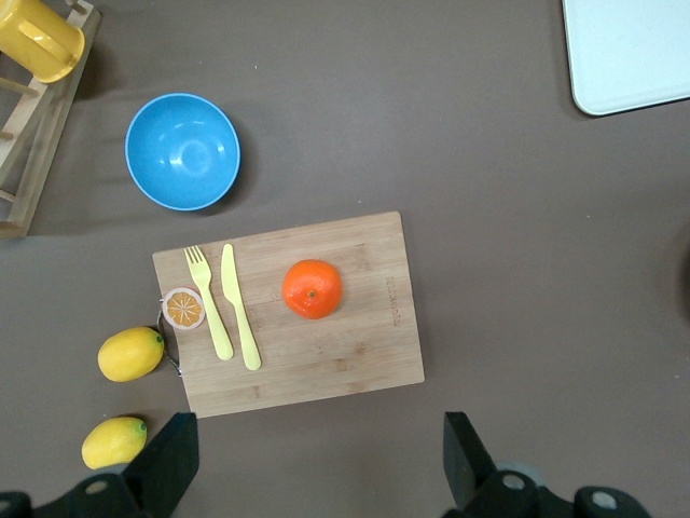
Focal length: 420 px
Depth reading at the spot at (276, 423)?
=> 59.5 cm, roughly.
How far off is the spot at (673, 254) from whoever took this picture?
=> It's 56.5 cm away.
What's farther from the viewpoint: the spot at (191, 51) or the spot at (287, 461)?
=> The spot at (287, 461) is the more distant one.
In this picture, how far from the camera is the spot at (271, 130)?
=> The spot at (271, 130) sits about 53.8 cm away.
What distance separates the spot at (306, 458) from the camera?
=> The spot at (306, 458) sits about 60.3 cm away.
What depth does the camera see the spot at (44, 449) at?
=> The depth is 60.1 cm.
